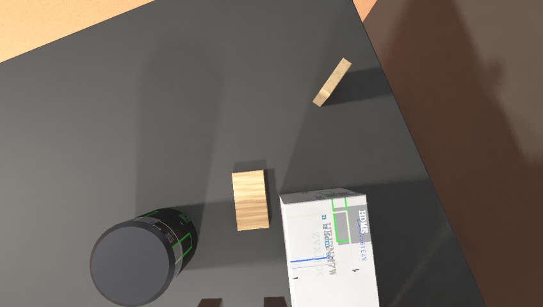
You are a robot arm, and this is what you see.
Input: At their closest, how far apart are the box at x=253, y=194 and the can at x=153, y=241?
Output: 4.7 centimeters
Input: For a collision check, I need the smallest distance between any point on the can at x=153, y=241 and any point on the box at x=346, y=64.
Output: 19.8 centimeters
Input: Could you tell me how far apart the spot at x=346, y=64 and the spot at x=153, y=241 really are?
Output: 24.6 centimeters
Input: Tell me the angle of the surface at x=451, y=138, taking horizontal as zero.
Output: 90 degrees
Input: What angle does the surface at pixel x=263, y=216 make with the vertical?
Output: 90 degrees
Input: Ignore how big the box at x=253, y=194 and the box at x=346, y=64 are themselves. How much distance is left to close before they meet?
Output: 9.9 centimeters
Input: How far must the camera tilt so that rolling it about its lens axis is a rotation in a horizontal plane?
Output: 2 degrees
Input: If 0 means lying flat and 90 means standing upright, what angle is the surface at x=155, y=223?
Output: 89 degrees
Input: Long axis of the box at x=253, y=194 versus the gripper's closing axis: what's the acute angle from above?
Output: 86 degrees
